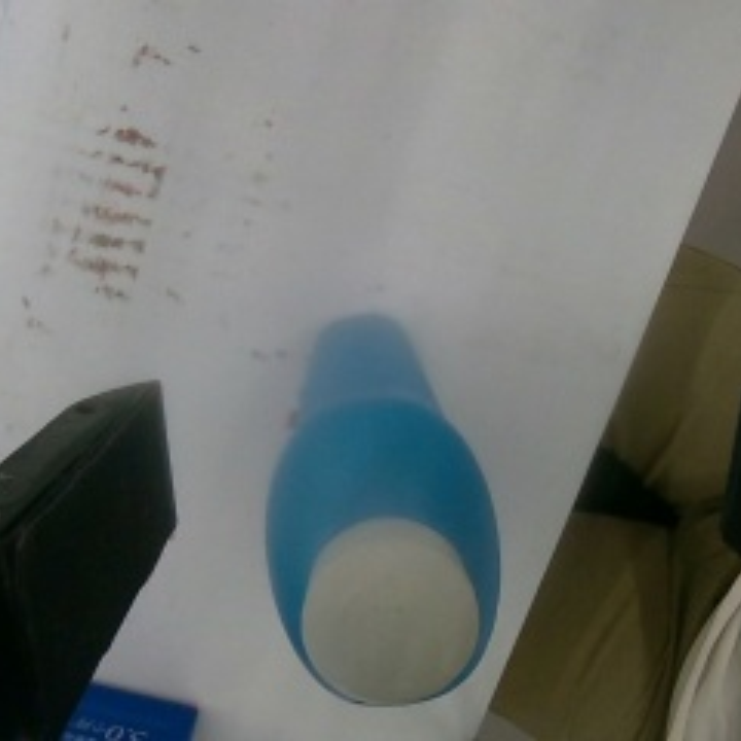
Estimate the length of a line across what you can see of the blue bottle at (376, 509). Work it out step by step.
Physical size ≈ 4.9 cm
Endpoints: (270, 509), (492, 509)
Apparent size = 492 - 270 = 222 px
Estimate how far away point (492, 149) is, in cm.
28.8
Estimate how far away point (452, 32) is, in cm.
27.9
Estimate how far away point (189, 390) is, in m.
0.301
